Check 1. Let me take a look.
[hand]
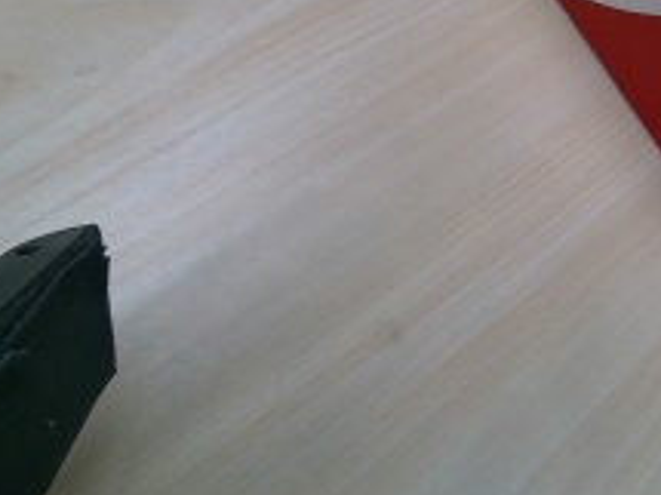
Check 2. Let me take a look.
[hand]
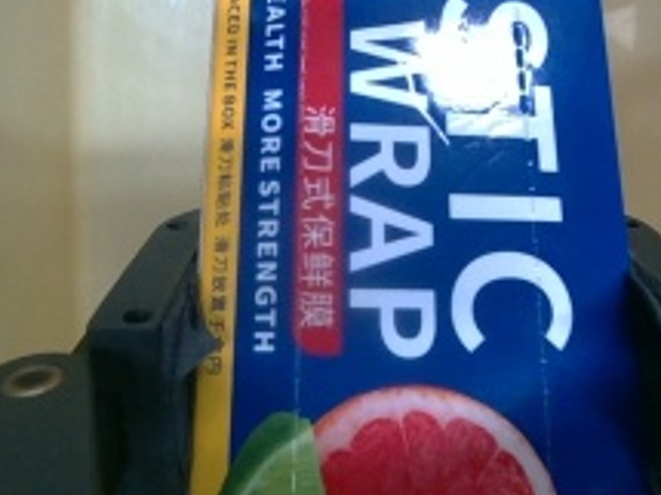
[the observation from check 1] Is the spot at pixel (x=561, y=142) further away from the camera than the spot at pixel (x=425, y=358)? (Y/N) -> Y
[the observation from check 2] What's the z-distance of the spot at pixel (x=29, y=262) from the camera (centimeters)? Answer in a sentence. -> Relative to the camera, the spot at pixel (x=29, y=262) sits at a depth of 18.9 centimetres.
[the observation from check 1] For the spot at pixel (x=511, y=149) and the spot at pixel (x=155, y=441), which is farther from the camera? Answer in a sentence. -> Between the spot at pixel (x=155, y=441) and the spot at pixel (x=511, y=149), the one that lies farther from the camera is the spot at pixel (x=511, y=149).
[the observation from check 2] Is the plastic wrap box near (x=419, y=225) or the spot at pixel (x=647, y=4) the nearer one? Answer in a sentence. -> Of the plastic wrap box near (x=419, y=225) and the spot at pixel (x=647, y=4), the lower depth value goes to the plastic wrap box near (x=419, y=225).
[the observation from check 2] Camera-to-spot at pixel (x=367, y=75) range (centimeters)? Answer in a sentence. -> The z-distance from the camera to the spot at pixel (x=367, y=75) is 8.8 centimetres.
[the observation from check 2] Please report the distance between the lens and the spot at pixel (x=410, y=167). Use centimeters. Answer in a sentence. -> Along the camera's viewing axis, the spot at pixel (x=410, y=167) is 8.6 centimetres out.
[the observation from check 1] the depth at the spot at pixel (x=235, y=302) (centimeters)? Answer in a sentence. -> The estimated depth of the spot at pixel (x=235, y=302) from the camera is 13.7 centimetres.
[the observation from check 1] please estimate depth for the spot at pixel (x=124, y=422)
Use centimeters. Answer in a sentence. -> The distance from the camera to the spot at pixel (x=124, y=422) is 12.4 centimetres.
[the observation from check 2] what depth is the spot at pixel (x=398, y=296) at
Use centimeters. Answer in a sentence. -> The distance from the camera to the spot at pixel (x=398, y=296) is 8.2 centimetres.
